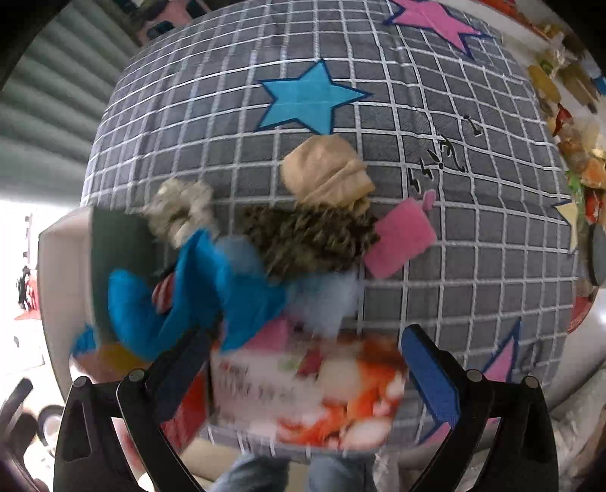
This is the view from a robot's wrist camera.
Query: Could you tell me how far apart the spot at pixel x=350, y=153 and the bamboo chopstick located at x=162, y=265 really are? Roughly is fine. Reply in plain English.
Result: I'd need a view that shows the bamboo chopstick, and this one doesn't.
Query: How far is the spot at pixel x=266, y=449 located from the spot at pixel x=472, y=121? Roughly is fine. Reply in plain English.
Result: Roughly 476mm in a straight line.
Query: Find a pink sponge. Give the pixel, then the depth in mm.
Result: x=402, y=235, 188mm
